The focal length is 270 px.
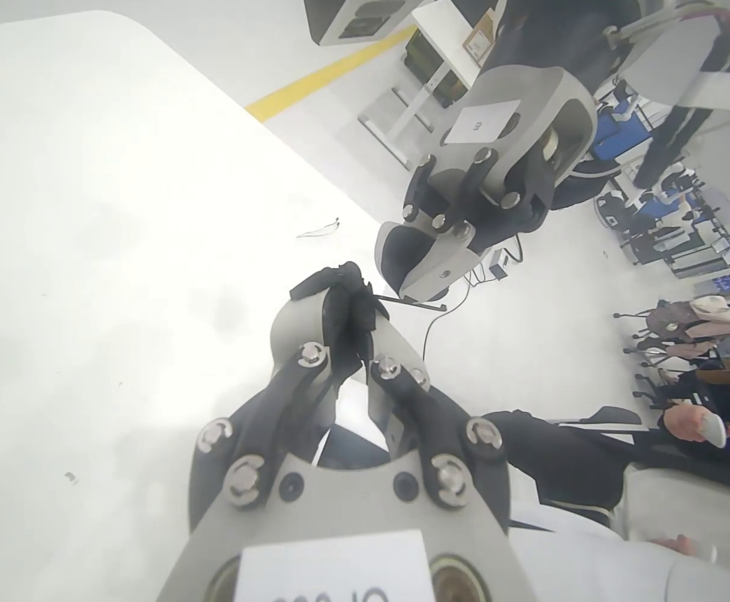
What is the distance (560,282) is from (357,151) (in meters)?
2.523

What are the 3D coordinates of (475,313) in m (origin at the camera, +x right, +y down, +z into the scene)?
(0.748, 0.086, 1.844)

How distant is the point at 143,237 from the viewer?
0.307 metres

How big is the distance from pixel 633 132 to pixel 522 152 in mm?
5639

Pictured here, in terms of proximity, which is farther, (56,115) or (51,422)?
(56,115)

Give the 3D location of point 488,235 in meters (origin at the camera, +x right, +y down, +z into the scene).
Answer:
(0.060, -0.032, 0.132)

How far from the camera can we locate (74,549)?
0.208 m

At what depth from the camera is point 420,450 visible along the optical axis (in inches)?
2.65

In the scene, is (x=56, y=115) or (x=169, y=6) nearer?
(x=56, y=115)

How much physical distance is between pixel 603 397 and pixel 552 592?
2.969 metres

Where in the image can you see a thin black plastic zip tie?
(429,306)

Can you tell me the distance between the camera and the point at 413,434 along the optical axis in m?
0.074

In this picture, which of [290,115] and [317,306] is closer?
[317,306]

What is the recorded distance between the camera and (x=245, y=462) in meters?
0.060

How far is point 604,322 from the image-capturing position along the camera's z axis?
3201 millimetres

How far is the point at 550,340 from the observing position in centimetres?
230.6

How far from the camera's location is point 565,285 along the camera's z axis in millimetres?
2929

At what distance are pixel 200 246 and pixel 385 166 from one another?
5.662 feet
